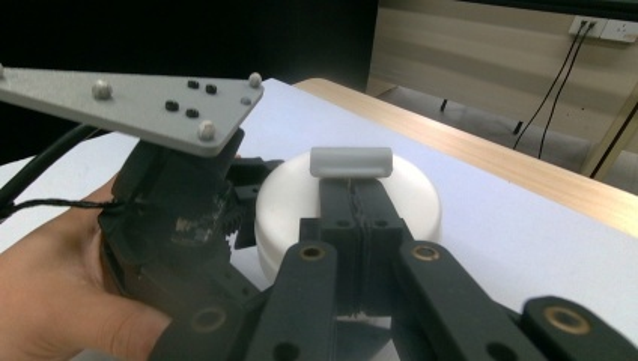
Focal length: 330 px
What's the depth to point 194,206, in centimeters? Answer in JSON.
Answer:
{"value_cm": 12.6}
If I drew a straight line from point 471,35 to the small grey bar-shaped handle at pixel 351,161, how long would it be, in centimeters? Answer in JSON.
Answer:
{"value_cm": 138.5}
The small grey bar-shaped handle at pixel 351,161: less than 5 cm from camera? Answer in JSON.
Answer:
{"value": false}
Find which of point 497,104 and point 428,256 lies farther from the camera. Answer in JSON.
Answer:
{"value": "point 497,104"}
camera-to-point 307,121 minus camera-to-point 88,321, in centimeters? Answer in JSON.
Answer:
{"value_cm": 30.9}
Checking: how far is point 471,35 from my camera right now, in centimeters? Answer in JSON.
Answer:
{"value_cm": 124.4}
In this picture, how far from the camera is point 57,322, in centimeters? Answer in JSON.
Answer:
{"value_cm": 12.4}
